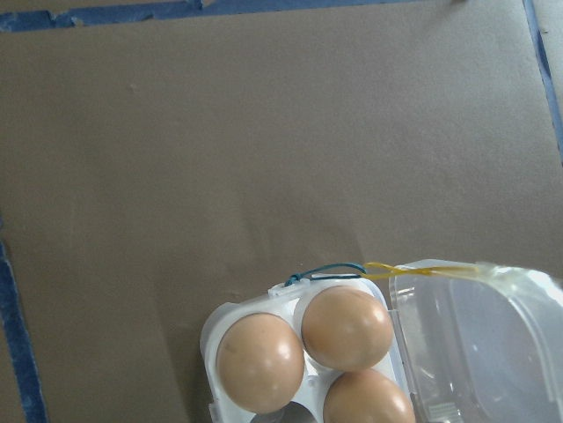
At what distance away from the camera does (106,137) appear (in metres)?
0.221

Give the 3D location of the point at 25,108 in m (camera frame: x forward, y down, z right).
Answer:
(0.210, -0.054, -0.132)

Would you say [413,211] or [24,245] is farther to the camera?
[413,211]

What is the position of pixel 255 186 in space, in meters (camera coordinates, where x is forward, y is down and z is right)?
(0.247, -0.017, -0.016)

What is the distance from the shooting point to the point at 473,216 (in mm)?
300

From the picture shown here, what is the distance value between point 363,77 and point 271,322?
6.92 inches

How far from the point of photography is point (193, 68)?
0.787 feet

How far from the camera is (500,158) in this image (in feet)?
1.025

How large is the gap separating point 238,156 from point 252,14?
0.296 feet

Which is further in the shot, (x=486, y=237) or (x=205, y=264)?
(x=486, y=237)

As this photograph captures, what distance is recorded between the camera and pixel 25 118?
20.9 centimetres

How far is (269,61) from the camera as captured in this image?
25.6 centimetres

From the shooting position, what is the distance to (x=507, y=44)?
0.323 metres

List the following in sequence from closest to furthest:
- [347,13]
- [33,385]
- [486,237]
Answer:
[33,385]
[347,13]
[486,237]

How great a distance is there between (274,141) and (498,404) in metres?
0.191

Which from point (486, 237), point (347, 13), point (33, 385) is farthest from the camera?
point (486, 237)

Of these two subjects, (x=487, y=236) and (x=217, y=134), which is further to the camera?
(x=487, y=236)

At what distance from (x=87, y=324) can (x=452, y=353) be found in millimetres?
196

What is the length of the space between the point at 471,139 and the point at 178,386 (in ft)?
0.854

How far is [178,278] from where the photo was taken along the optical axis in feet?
0.749

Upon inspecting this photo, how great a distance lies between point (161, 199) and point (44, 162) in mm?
61

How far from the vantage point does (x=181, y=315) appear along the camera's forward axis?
0.227 m

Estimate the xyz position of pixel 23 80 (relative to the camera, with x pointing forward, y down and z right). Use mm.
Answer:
(210, -69, -133)
